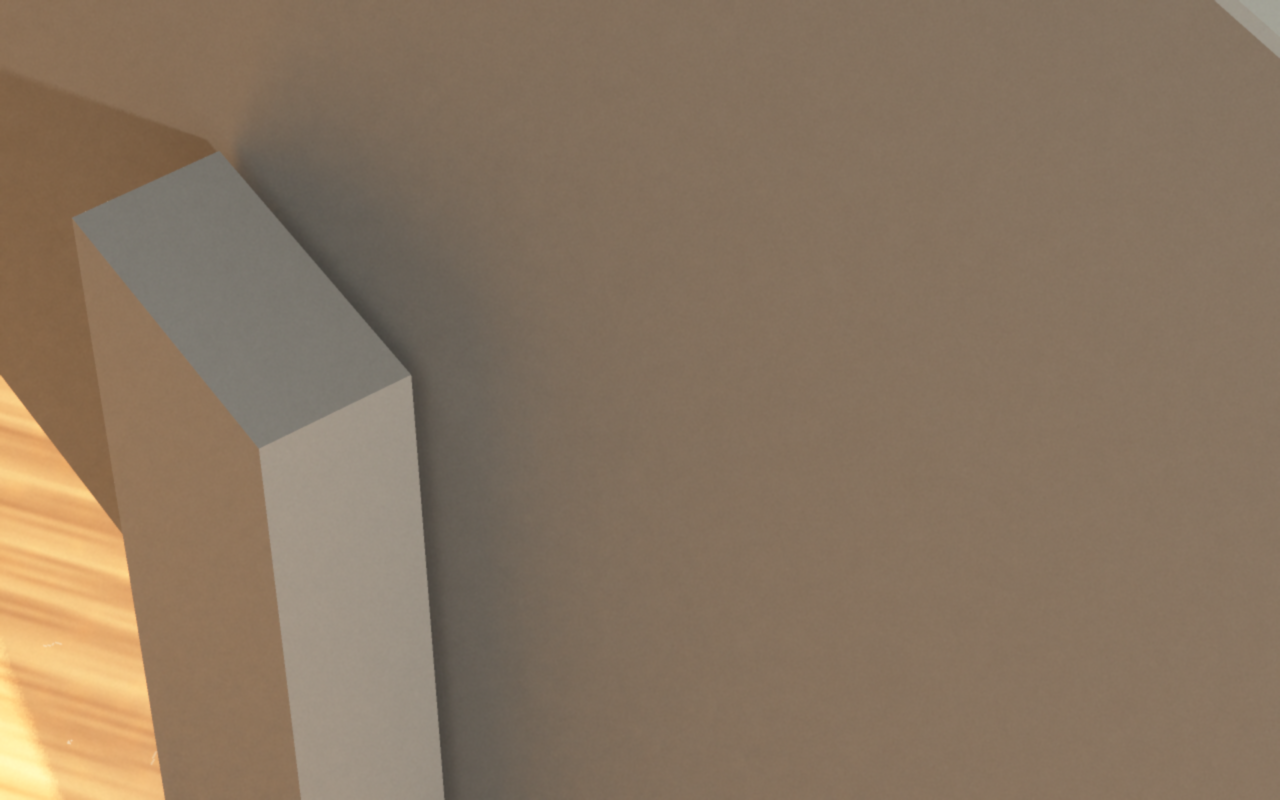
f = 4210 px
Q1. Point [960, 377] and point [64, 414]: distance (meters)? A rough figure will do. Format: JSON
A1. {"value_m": 0.36}

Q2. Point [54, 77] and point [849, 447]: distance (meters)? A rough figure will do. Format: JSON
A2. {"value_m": 0.25}

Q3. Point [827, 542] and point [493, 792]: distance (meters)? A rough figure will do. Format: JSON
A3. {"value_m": 0.17}

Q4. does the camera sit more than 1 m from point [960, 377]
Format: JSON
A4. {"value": false}

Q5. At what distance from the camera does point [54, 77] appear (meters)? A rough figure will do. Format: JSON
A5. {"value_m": 0.69}

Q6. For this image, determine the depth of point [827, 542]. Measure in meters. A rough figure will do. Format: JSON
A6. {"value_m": 0.50}

